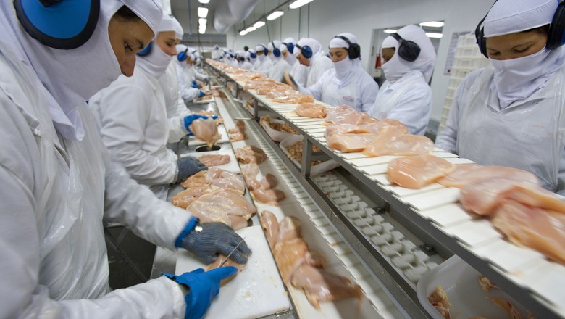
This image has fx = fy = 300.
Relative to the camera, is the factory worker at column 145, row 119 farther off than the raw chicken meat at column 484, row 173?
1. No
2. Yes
2
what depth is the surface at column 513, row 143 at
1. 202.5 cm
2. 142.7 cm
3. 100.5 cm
3
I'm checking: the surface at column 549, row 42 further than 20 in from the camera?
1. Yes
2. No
1
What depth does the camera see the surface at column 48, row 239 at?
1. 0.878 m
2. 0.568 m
2
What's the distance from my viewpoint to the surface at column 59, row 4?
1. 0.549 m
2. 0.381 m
1
